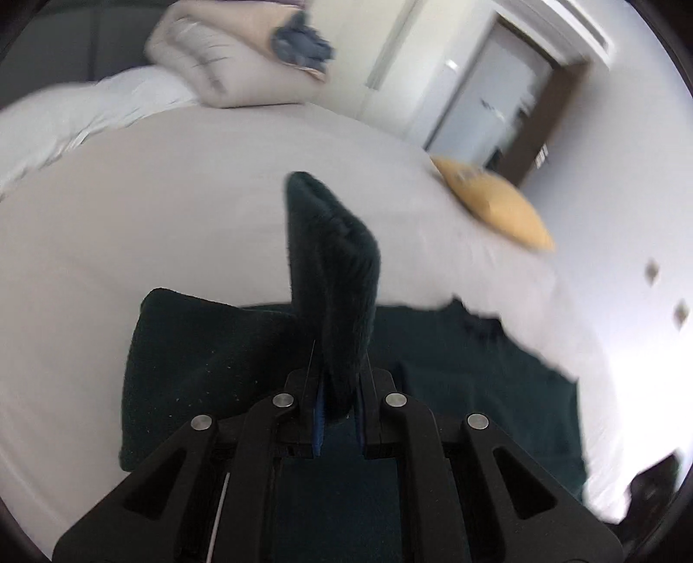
Question: the depth at the rolled beige duvet?
Answer: 60.7 cm

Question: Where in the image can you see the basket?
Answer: no basket in view

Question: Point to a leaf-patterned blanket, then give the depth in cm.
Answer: not in this picture

Question: Point to the pale bed sheet.
Answer: column 173, row 195

Question: The yellow pillow — depth?
Answer: 70.1 cm

